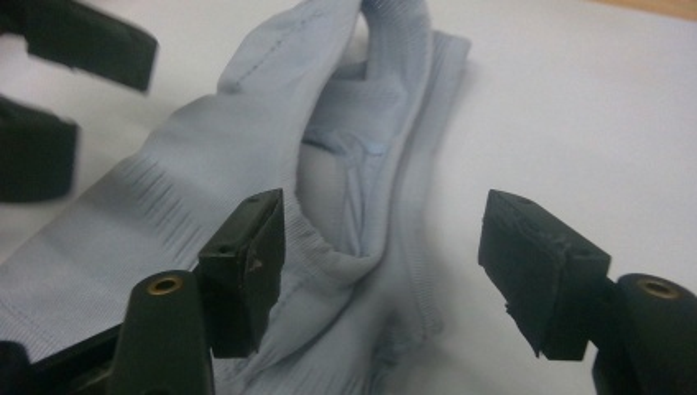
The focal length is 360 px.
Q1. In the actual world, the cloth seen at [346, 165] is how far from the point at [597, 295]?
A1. I'd say 14.6 cm.

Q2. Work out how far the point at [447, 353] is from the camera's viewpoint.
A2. Approximately 15.6 cm.

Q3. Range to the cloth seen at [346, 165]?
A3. The depth is 20.1 cm.

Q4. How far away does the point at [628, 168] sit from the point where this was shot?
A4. 20.5 cm or so.

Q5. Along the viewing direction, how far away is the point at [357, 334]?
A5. Somewhere near 14.6 cm.

